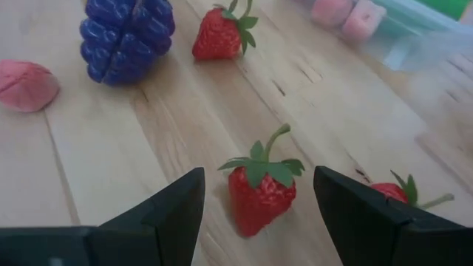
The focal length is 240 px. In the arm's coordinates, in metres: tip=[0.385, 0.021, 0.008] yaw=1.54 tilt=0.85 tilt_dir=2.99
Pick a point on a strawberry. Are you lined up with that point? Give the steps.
Strawberry: at (259, 188)
Going straight down, the gripper lands at: (260, 175)
Error right in the image ≈ -0.001 m
Error up in the image ≈ -0.006 m
Image right, in the arm's axes = (cos(yaw), sin(yaw)) = (cos(1.54), sin(1.54)) = (0.031, 1.000)
Image up, in the arm's axes = (-sin(yaw), cos(yaw)) = (-1.000, 0.031)
Move = error right · image right + error up · image up = -0.001 · (0.031, 1.000) + (-0.006) · (-1.000, 0.031) = (0.006, -0.001) m
Goal = tip + move = (0.385, 0.021) + (0.006, -0.001) = (0.391, 0.020) m
Length of the move = √(0.006² + (-0.001)²) = 0.006 m
Lined up (within 0.02 m)? 0.006 < 0.02, so yes
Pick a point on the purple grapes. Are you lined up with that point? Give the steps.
Purple grapes: at (127, 37)
Going straight down, the gripper lands at: (260, 175)
Error right in the image ≈ -0.071 m
Error up in the image ≈ 0.073 m
Image right, in the arm's axes = (cos(yaw), sin(yaw)) = (cos(1.54), sin(1.54)) = (0.031, 1.000)
Image up, in the arm's axes = (-sin(yaw), cos(yaw)) = (-1.000, 0.031)
Move = error right · image right + error up · image up = -0.071 · (0.031, 1.000) + 0.073 · (-1.000, 0.031) = (-0.075, -0.069) m
Goal = tip + move = (0.385, 0.021) + (-0.075, -0.069) = (0.310, -0.048) m
Length of the move = √((-0.075)² + (-0.069)²) = 0.102 m
Lined up (within 0.02 m)? 0.102 ≥ 0.02, so no
